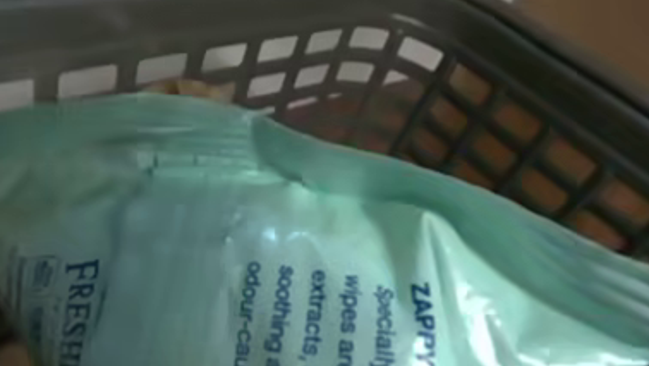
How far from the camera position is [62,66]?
0.21 m

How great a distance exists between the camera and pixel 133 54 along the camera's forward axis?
0.759ft

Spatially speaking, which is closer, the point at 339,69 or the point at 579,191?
the point at 579,191

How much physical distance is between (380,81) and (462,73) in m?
0.05

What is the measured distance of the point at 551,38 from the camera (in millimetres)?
318

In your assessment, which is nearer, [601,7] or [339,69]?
[339,69]

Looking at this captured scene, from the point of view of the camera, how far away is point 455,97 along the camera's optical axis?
0.35 metres

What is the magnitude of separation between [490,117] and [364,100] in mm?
77

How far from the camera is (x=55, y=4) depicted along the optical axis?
0.19m

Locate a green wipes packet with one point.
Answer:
(282, 305)

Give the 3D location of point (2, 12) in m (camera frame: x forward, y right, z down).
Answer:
(0.180, -0.111, -0.059)

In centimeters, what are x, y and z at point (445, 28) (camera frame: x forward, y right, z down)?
(33.3, 6.9, -8.9)

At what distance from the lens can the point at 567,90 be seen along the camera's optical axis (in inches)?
12.29

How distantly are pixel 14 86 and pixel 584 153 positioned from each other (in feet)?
0.91

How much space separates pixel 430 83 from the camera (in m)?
0.36

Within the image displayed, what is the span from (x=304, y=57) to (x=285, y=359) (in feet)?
0.92

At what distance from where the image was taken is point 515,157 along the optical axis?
335mm

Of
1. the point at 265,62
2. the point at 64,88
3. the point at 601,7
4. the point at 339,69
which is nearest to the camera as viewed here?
the point at 64,88
